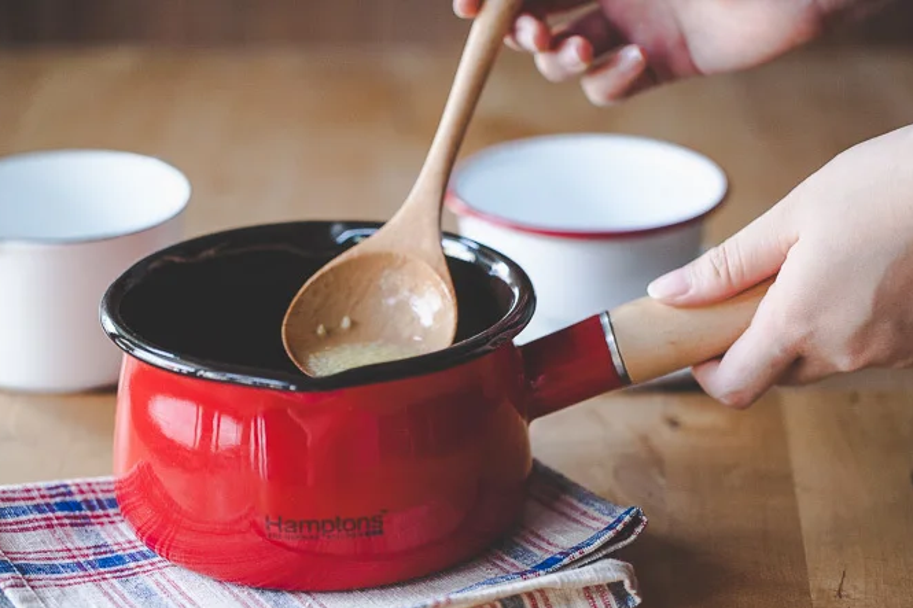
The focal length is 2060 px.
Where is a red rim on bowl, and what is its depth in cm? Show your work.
Position in the image: (569, 232)
Edge pixels: (448, 191), (728, 188)
Size in the image = √((728 − 448)² + (191 − 188)²) = 280 px
Physical size ≈ 12.0 cm
Distance = focal length × physical size ÷ size in the image = 2060 × 12.0 ÷ 280 = 88.3 cm
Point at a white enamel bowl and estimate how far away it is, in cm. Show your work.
Position in the image: (586, 216)
Edge pixels: (457, 218), (721, 202)
Size in the image = √((721 − 457)² + (218 − 202)²) = 264 px
Physical size ≈ 12.0 cm
Distance = focal length × physical size ÷ size in the image = 2060 × 12.0 ÷ 264 = 93.6 cm
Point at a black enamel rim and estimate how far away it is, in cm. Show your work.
Position in the image: (326, 382)
Edge pixels: (99, 316), (532, 308)
Size in the image = √((532 − 99)² + (316 − 308)²) = 433 px
Physical size ≈ 14.7 cm
Distance = focal length × physical size ÷ size in the image = 2060 × 14.7 ÷ 433 = 69.9 cm
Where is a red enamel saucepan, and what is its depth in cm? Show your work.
Position in the image: (348, 430)
Edge pixels: (117, 435), (748, 320)
Size in the image = √((748 − 117)² + (435 − 320)²) = 641 px
Physical size ≈ 21.8 cm
Distance = focal length × physical size ÷ size in the image = 2060 × 21.8 ÷ 641 = 70.1 cm
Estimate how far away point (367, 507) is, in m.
0.69
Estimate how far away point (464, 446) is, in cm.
69.6
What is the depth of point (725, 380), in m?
0.76
